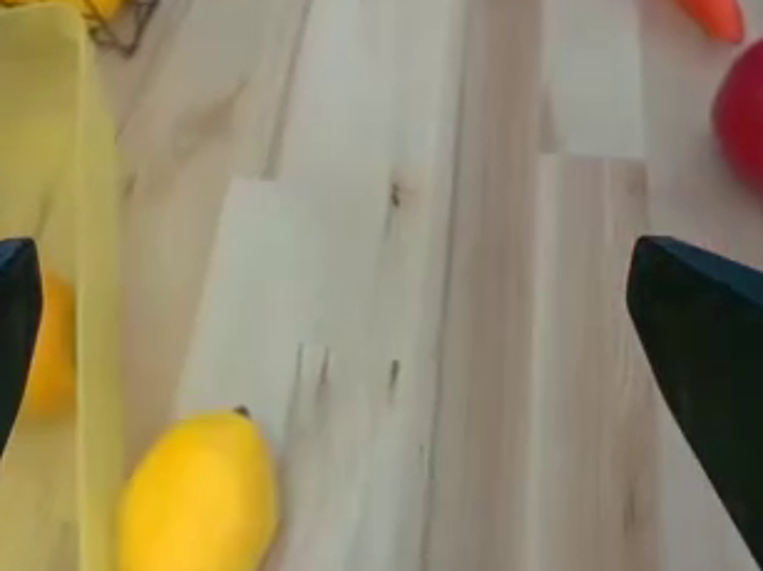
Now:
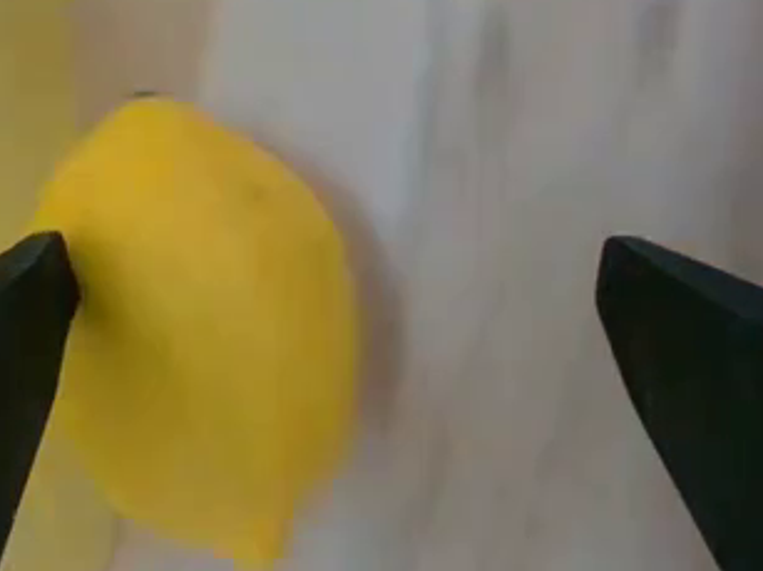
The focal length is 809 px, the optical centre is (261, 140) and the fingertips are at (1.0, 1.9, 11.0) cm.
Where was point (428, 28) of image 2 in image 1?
[292, 367]
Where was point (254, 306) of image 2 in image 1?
[238, 513]
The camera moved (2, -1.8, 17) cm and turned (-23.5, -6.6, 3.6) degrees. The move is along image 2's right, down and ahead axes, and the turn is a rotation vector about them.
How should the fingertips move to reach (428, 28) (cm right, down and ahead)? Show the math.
In image 1: (292, 367)
Lens distortion: small
Corrected for the turn = (292, 367) rotated by (23.5, 6.6, -3.6) degrees = (389, 24)
Shift in x = 389 − 428 = -39 px
Pixels from centre = 389 − 261 = 128 px
Depth = (focal length × move right − pixels from centre × move ahead) ÷ shift = (809 × 2 − 128 × 17) ÷ (-39) = (1618 − 2176) ÷ (-39) = -558 ÷ (-39) = 14.3 cm
Right of the camera = (x − centre x) × depth ÷ focal length = (428 − 261) × 14.3 ÷ 809 = 3.0 cm
Down from the camera = (y − centre y) × depth ÷ focal length = (28 − 140) × 14.3 ÷ 809 = -2.0 cm
Offset = (right, down, depth) − fingertips = (3.0, -2.0, 14.3) − (1.0, 1.9, 11.0) = (2.0, -3.9, 3.3) cm
Between the fingers? no
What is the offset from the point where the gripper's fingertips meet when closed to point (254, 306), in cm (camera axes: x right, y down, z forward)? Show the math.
In image 1: (238, 513)
Lens distortion: small
Corrected for the turn = (238, 513) rotated by (23.5, 6.6, -3.6) degrees = (342, 156)
Shift in y = 156 − 306 = -150 px
Pixels from centre = 156 − 140 = 16 px
Depth = (focal length × move down − pixels from centre × move ahead) ÷ shift = (809 × (-1.8) − 16 × 17) ÷ (-150) = (-1456.2 − 272) ÷ (-150) = -1728.2 ÷ (-150) = 11.5 cm
Right of the camera = (x − centre x) × depth ÷ focal length = (254 − 261) × 11.5 ÷ 809 = -0.1 cm
Down from the camera = (y − centre y) × depth ÷ focal length = (306 − 140) × 11.5 ÷ 809 = 2.4 cm
Offset = (right, down, depth) − fingertips = (-0.1, 2.4, 11.5) − (1.0, 1.9, 11.0) = (-1.1, 0.5, 0.5) cm
Between the fingers? yes
